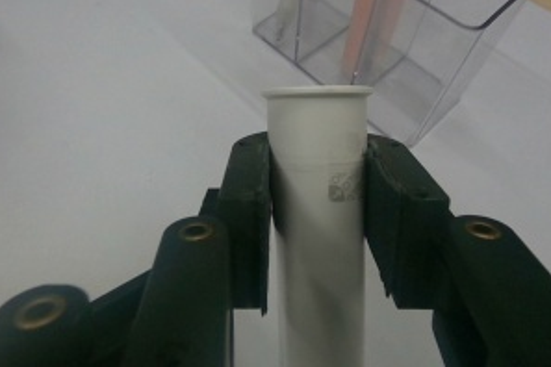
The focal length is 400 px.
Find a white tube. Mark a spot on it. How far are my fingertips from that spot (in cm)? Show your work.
Where the fingertips would meet: at (312, 174), depth ≈ 11.2 cm
White tube: at (316, 112), depth ≈ 8.5 cm
Forward = object depth − fingertip depth = 8.5 − 11.2 = -2.7 cm
Right of the fingertips ≈ -0.1 cm
Down from the fingertips ≈ -1.5 cm
Distance = √(forward² + right² + down²) = √((-2.7)² + (-0.1)² + (-1.5)²) = 3.1 cm
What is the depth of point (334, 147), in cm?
8.6
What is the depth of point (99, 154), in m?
0.208
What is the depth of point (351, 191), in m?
0.089
